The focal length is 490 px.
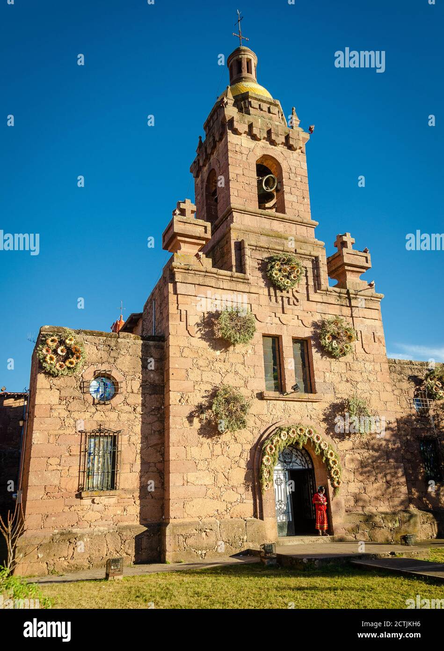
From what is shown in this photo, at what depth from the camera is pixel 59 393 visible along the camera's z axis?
13.5m

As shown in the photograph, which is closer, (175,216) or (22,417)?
(175,216)

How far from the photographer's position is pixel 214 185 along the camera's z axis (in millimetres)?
19781

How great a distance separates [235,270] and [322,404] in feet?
17.4

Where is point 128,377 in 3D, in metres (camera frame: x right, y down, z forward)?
(-2.76, 1.53, 14.43)

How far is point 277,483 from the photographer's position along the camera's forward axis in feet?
50.1

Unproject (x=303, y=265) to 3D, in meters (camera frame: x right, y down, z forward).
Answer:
(2.93, -2.15, 17.59)

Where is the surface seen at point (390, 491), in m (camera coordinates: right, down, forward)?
(5.63, 5.51, 16.30)

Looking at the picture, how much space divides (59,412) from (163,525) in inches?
163

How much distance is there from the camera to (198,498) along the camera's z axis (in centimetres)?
1347

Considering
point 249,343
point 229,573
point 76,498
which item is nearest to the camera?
point 229,573

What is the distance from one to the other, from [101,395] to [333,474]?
757cm

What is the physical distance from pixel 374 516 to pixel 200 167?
1457cm

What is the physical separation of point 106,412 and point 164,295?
425 cm

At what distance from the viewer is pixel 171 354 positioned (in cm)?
1439

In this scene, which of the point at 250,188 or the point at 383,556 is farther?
the point at 250,188

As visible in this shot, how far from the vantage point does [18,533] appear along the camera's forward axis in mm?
11602

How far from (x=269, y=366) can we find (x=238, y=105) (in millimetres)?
10636

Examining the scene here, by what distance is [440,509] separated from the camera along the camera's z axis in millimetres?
17453

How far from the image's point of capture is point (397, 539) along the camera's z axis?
1552cm

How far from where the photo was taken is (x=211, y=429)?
1420cm

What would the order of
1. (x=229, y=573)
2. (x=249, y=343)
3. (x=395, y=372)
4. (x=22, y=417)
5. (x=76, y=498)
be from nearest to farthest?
(x=229, y=573), (x=76, y=498), (x=249, y=343), (x=395, y=372), (x=22, y=417)

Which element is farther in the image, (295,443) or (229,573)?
(295,443)
